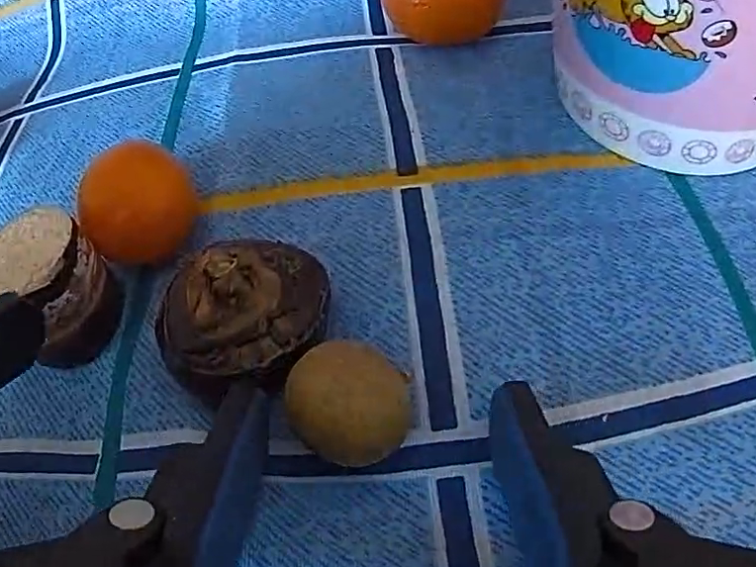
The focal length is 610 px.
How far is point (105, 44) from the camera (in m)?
0.256
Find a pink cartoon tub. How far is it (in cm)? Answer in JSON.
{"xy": [692, 24], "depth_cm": 12.5}
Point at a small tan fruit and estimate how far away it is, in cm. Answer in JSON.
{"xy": [347, 401], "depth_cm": 11.2}
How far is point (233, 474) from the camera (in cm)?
8.6
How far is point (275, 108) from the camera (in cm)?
20.1
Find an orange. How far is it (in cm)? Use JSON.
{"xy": [136, 200], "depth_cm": 15.0}
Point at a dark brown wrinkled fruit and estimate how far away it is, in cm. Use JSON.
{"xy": [242, 308], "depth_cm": 12.7}
